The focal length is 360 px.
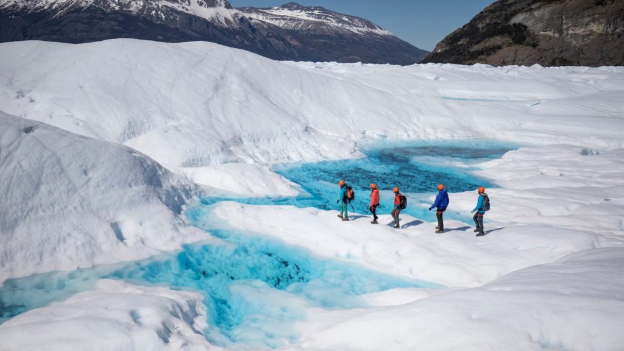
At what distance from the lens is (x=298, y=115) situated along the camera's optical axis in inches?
1105

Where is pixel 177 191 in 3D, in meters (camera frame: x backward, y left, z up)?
(-15.27, 5.63, -0.65)

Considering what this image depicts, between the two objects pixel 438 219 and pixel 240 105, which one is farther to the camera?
pixel 240 105

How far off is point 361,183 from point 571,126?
68.5 ft

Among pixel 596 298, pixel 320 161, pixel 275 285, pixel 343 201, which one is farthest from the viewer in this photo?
pixel 320 161

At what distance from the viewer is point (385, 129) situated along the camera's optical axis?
30.2 meters

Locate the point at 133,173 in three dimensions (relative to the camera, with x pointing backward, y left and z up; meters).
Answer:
(-13.27, 6.51, 0.08)

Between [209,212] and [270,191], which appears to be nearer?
[209,212]

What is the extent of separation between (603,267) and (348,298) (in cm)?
567

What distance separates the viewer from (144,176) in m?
13.7

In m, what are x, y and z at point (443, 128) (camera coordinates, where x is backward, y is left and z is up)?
(-31.41, -11.31, 4.07)

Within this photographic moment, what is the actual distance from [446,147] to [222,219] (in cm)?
1990

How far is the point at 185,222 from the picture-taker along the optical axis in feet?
42.7

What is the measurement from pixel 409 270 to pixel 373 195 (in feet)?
9.40

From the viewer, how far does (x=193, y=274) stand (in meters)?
10.6

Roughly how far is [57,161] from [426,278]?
11576 millimetres

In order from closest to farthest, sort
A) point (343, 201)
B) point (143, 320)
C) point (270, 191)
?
point (143, 320) → point (343, 201) → point (270, 191)

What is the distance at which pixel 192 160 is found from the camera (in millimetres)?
19172

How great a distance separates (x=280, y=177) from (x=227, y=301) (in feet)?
31.5

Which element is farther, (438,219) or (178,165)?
(178,165)

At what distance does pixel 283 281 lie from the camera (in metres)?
10.7

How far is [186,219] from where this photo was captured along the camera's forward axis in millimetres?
13914

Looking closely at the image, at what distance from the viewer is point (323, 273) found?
1106 centimetres
